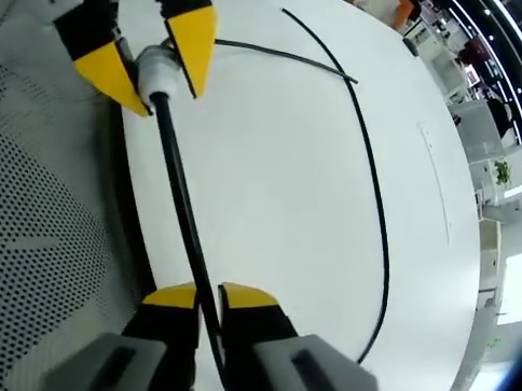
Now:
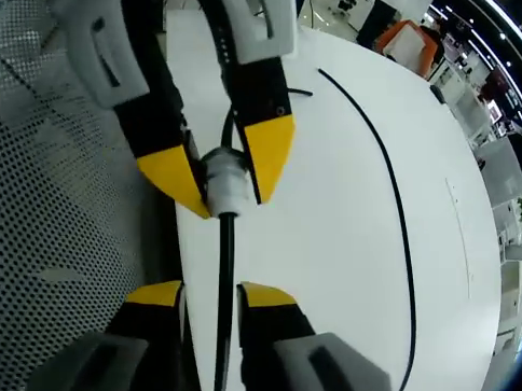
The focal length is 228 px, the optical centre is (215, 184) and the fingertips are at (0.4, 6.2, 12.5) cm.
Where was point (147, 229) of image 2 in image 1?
[107, 183]
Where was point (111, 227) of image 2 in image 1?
[81, 187]
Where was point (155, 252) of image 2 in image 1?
[115, 204]
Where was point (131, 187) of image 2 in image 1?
[93, 143]
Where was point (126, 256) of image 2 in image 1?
[97, 214]
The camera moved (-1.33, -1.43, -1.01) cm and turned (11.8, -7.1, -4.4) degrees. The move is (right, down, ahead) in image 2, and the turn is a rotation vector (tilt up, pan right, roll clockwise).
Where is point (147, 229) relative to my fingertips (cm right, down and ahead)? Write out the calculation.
Same point in image 1: (107, 183)
Lens distortion: too large to triangulate
Depth: about 19.4 cm
Right of the camera: about -6.1 cm
Down from the camera: about 4.0 cm
Offset = (right, down, depth) - fingertips = (-6.1, 4.0, 19.4) - (0.4, 6.2, 12.5) = (-6.5, -2.2, 6.9) cm
Would the fingertips close on that exact spot? no
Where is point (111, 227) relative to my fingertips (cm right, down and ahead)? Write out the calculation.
Same point in image 1: (81, 187)
Lens distortion: too large to triangulate
Depth: about 18.5 cm
Right of the camera: about -9.2 cm
Down from the camera: about 3.8 cm
Offset = (right, down, depth) - fingertips = (-9.2, 3.8, 18.5) - (0.4, 6.2, 12.5) = (-9.6, -2.4, 6.0) cm
Would the fingertips close on that exact spot? no
